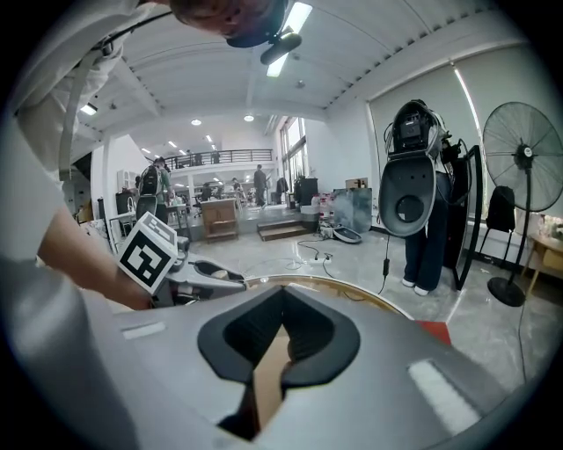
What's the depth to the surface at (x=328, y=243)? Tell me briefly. Seen from the camera, the surface at (x=328, y=243) lies at a depth of 1.85 m.
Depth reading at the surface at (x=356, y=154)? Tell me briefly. The range from the camera to the surface at (x=356, y=154) is 2.25 m.
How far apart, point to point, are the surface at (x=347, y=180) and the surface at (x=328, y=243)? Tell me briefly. The 3D distance between the surface at (x=347, y=180) and the surface at (x=328, y=243) comes to 1.60 m.
